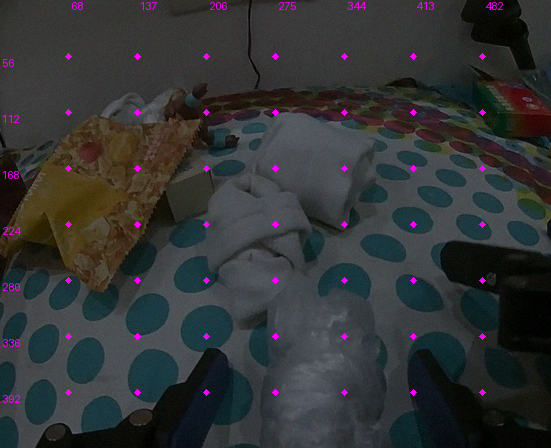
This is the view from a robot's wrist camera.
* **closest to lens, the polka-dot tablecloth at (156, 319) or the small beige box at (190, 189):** The polka-dot tablecloth.
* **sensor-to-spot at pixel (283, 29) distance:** 333 mm.
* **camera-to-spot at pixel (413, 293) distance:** 137 mm.
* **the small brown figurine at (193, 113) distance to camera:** 251 mm.
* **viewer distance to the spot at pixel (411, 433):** 89 mm.
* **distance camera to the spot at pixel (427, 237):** 164 mm.
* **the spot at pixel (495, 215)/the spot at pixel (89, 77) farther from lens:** The spot at pixel (89, 77).
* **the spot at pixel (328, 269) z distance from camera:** 154 mm.
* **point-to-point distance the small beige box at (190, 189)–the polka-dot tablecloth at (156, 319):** 78 mm.
